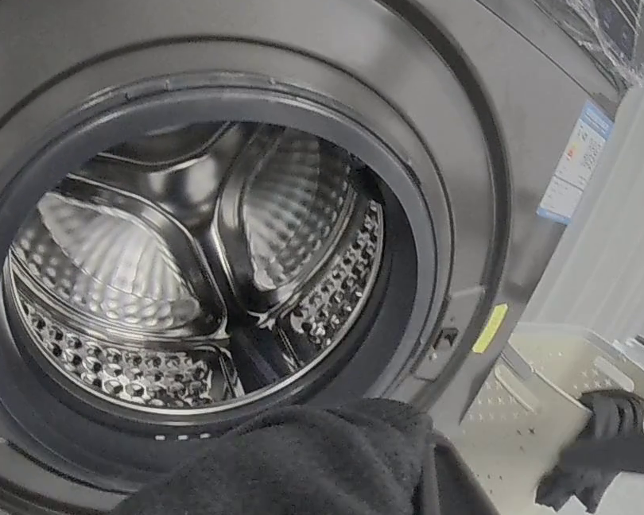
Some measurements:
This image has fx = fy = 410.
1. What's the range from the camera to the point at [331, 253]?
24.7 inches.
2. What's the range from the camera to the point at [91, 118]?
7.6 inches.
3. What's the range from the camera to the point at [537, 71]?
10.9 inches.
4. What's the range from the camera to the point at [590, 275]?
50.3 inches.
